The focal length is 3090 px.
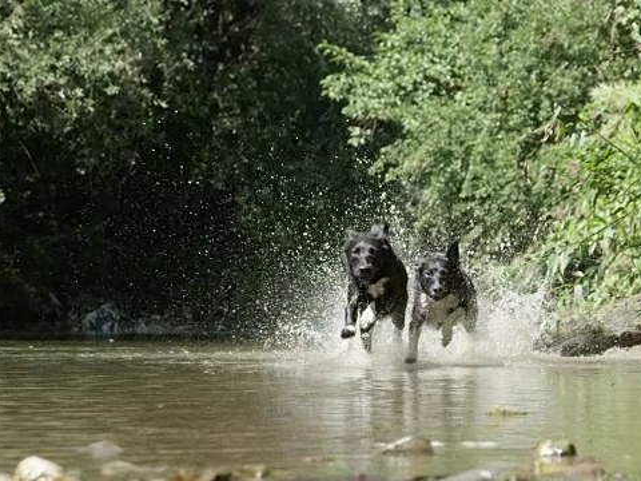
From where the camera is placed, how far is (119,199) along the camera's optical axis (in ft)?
202

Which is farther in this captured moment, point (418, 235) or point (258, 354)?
point (418, 235)

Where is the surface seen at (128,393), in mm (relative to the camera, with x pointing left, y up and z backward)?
(1117, -892, -18006)

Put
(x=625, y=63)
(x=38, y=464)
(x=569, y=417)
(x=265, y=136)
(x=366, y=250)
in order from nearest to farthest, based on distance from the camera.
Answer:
(x=38, y=464), (x=569, y=417), (x=366, y=250), (x=625, y=63), (x=265, y=136)

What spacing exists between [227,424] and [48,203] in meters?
47.2

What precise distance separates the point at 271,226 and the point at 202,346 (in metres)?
24.5

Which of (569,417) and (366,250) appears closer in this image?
(569,417)

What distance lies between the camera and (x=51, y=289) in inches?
2427

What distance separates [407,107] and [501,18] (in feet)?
10.2

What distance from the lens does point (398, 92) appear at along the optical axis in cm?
5047

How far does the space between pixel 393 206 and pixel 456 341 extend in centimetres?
2636

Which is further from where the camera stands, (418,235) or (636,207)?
(418,235)

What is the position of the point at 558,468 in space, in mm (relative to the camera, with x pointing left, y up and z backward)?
(-848, -811, -10974)

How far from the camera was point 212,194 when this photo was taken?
6246 cm

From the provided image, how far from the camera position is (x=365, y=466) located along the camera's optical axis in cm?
1118

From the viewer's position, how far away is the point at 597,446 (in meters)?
12.3

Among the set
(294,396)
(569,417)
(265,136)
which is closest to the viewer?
(569,417)

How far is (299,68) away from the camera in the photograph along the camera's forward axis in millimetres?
62842

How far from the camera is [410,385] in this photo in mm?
19134

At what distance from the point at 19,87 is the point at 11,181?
993cm

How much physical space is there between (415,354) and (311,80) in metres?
38.1

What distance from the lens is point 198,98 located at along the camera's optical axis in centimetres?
5982

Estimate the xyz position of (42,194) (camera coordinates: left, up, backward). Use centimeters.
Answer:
(548, 91, -6078)
